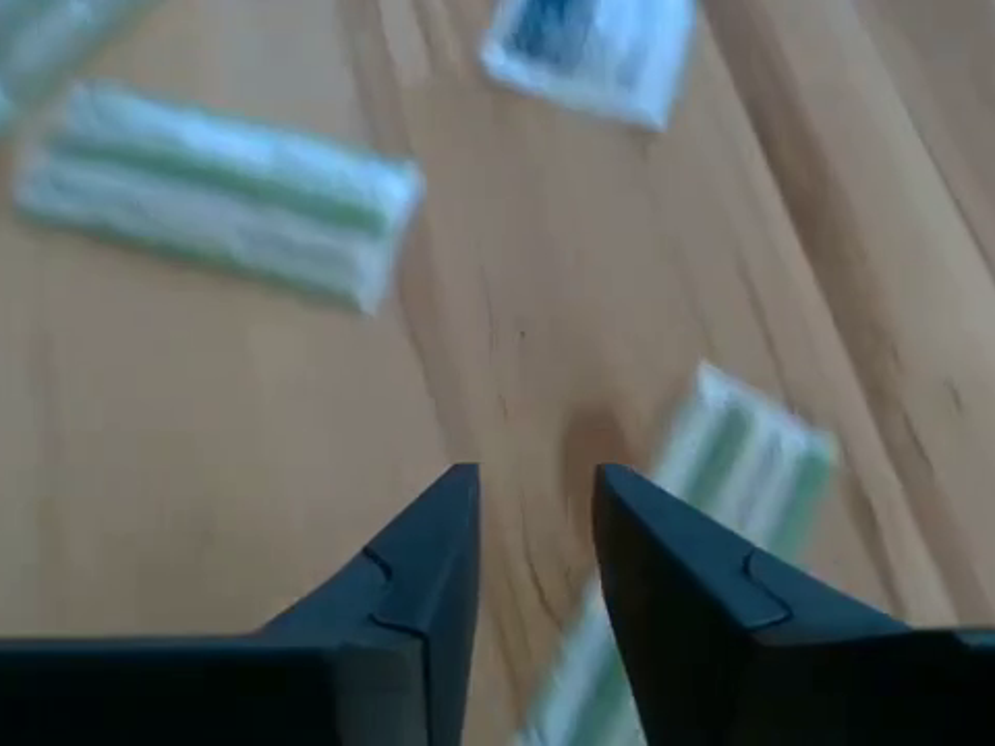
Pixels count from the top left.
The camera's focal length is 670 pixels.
Measuring in pixels up from the bottom edge of the photo, is the green strip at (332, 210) at a greater height than the small white packet at (585, 52)?
no

If someone accidentally deleted half the image and the green strip vanished, which half went, left or right?
left

A scan reads the image's pixels row by row starting from the bottom. Which does it reach first, the small white packet at (585, 52) or the green strip?
the green strip

Of the left or right border of the picture, which does the green-and-white strip packet at (241, 195) sit away from?
right

With x increasing rightward, is the step dx from the image centre to the green-and-white strip packet at (241, 195) positive?
no

If the small white packet at (585, 52) is pushed straight away from the green strip, which way does the small white packet at (585, 52) slide in the image, right or left?
right

